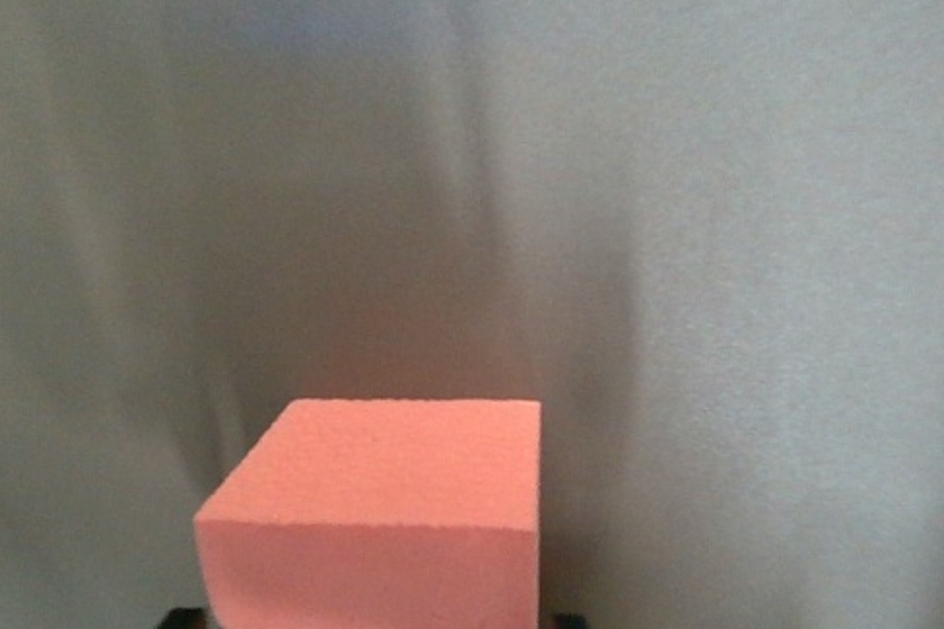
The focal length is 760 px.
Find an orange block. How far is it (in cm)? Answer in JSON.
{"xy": [370, 540], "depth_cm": 12.1}
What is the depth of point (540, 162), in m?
0.154
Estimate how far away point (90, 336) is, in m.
0.183
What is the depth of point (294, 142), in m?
0.160
